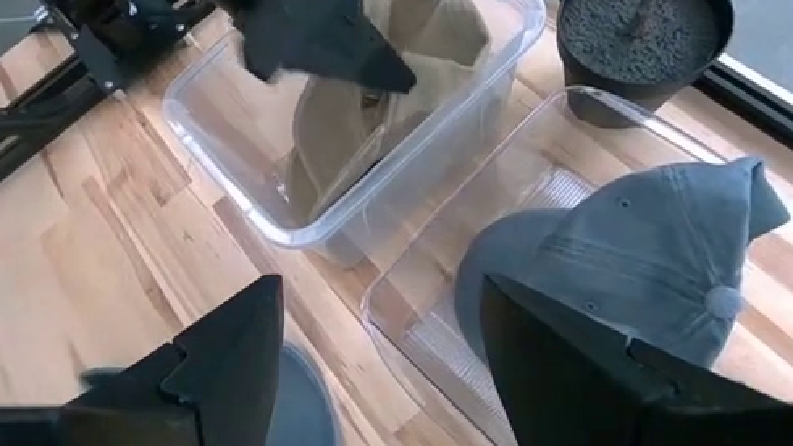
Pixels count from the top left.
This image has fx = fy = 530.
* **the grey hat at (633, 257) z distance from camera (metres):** 0.307
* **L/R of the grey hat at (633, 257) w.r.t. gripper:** right
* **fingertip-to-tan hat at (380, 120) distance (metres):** 0.271
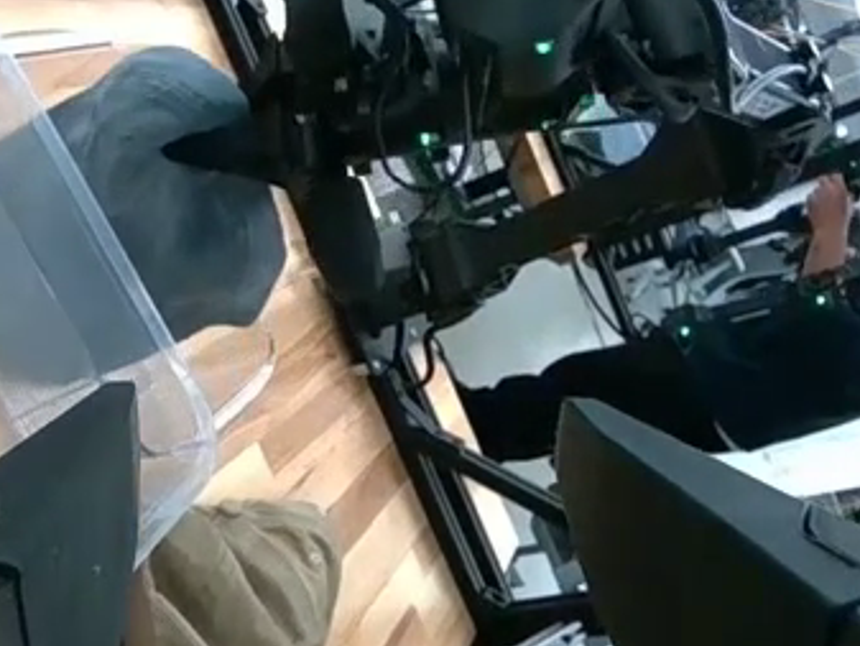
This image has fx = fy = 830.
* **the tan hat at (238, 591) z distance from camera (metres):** 0.512
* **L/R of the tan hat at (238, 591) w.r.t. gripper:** left
